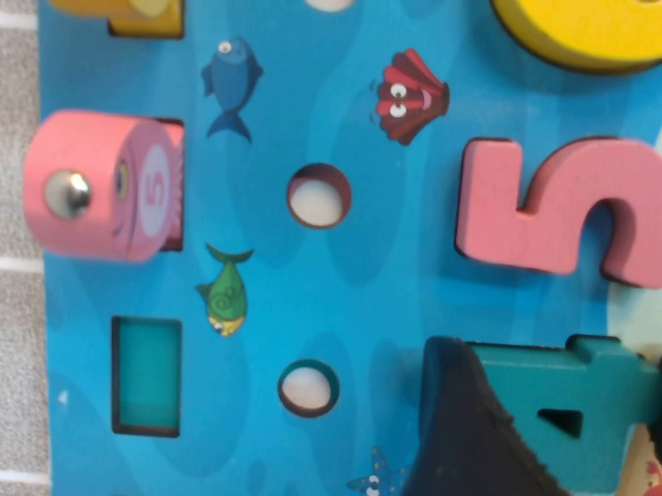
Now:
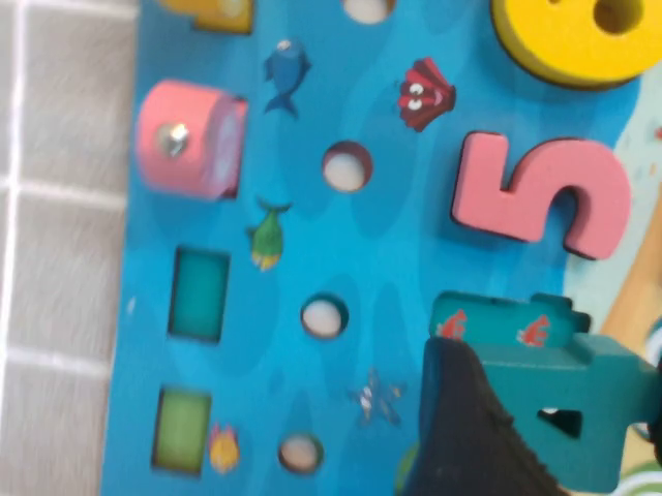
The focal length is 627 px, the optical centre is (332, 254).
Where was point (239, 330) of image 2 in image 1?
[202, 414]
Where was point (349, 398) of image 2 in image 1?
[350, 488]
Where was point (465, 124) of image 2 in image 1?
[465, 130]
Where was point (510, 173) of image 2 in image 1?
[526, 187]
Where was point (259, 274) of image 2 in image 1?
[220, 342]
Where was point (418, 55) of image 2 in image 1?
[397, 47]
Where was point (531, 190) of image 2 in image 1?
[558, 208]
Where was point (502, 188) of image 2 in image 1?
[518, 208]
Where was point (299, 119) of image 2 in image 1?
[252, 141]
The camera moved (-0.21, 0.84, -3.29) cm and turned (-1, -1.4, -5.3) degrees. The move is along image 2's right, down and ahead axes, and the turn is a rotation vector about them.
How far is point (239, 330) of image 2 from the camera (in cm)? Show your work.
Same point in image 1: (202, 414)
Lens distortion: small
With the camera's turn undone = (202, 414) rotated by (1, 1.4, 5.3) degrees = (205, 390)
Disparity in y = 390 - 330 = 60 px
Pixels from centre = 390 - 254 = 136 px
Depth = (focal length * move down - pixels from centre * move ahead) / disparity = (627 * 0.84 - 136 * (-3.29)) / 60 = (526.68 - (-447.44)) / 60 = 974.12 / 60 = 16.2 cm
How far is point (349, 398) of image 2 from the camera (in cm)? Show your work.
Same point in image 1: (350, 488)
Lens distortion: small
With the camera's turn undone = (350, 488) rotated by (1, 1.4, 5.3) degrees = (344, 477)
Disparity in y = 477 - 398 = 79 px
Pixels from centre = 477 - 254 = 223 px
Depth = (focal length * move down - pixels from centre * move ahead) / disparity = (627 * 0.84 - 223 * (-3.29)) / 79 = (526.68 - (-733.67)) / 79 = 1260.35 / 79 = 16.0 cm
